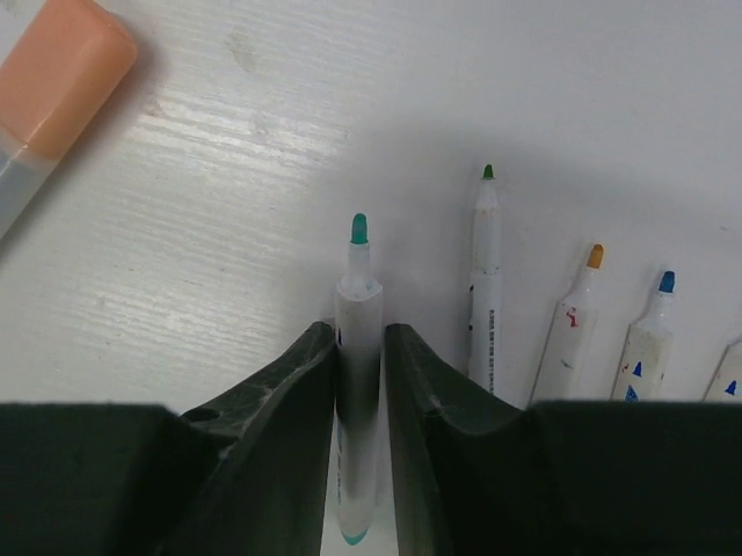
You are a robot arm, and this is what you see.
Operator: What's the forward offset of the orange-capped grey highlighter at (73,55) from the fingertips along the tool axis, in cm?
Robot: Close to 3.7 cm.
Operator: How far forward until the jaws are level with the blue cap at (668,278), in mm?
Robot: The blue cap at (668,278): 12 mm.
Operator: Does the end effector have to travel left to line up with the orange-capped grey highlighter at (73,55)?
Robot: yes
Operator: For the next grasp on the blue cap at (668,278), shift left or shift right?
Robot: Looks like right.
